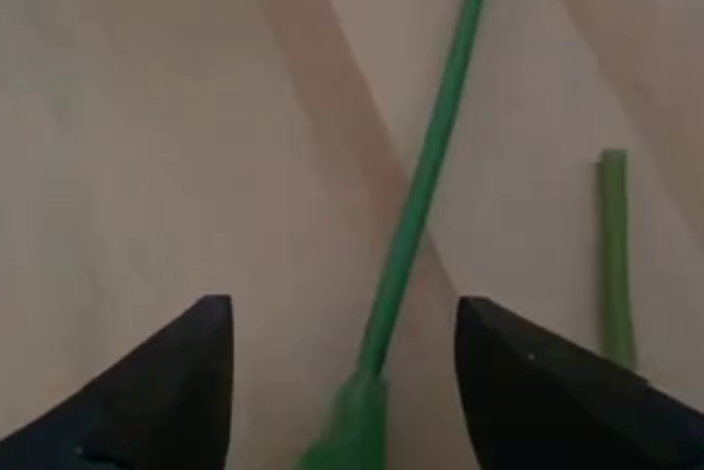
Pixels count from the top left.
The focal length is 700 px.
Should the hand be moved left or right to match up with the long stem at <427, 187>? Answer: Right.
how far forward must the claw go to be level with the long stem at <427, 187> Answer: 1.4 inches.
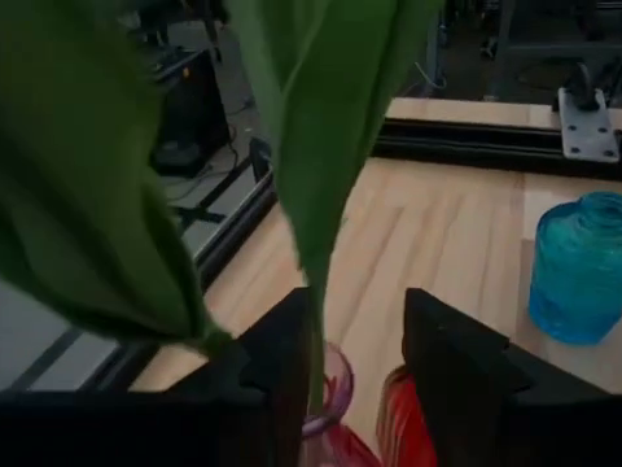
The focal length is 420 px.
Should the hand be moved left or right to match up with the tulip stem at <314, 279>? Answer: Left.
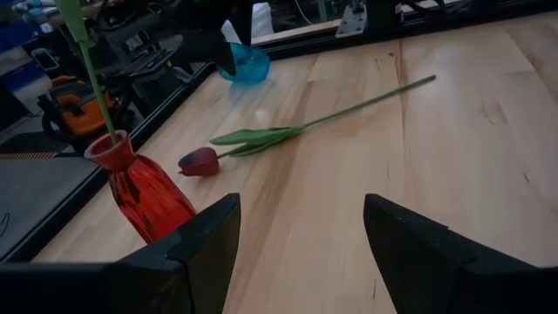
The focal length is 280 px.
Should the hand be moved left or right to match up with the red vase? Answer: Left.
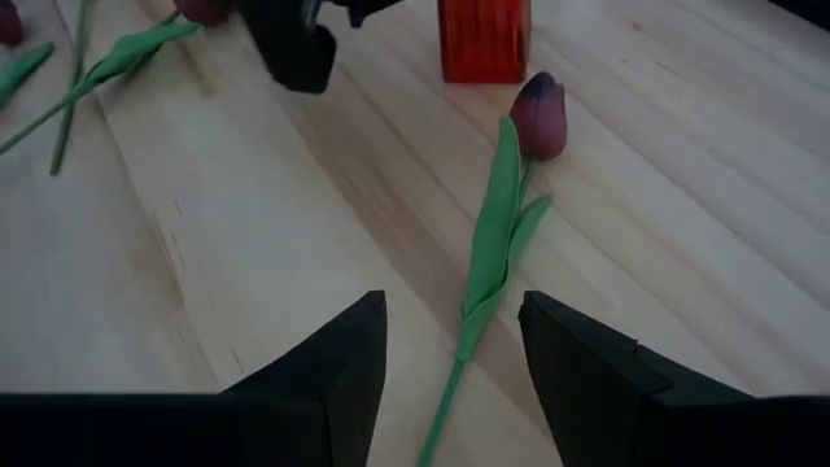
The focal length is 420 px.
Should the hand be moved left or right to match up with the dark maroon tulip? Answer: Right.
